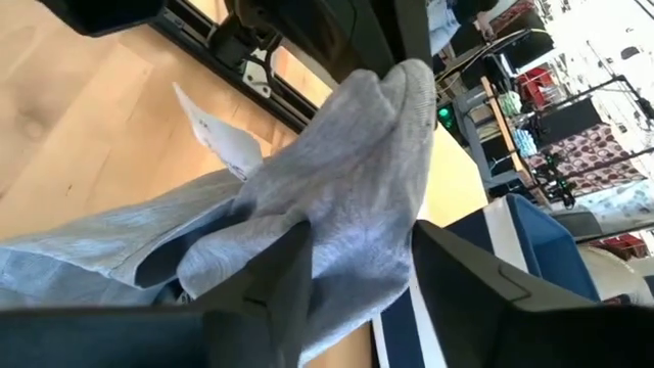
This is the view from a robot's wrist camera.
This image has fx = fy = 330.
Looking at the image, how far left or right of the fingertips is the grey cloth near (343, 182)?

left by 4 mm

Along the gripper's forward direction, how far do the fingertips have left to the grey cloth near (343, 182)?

around 8 mm

